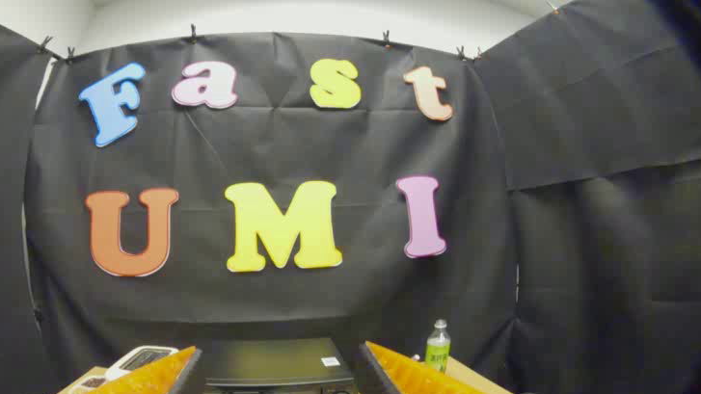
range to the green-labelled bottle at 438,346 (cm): 66.1
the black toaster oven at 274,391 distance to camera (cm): 40.0
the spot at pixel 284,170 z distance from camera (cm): 101.8
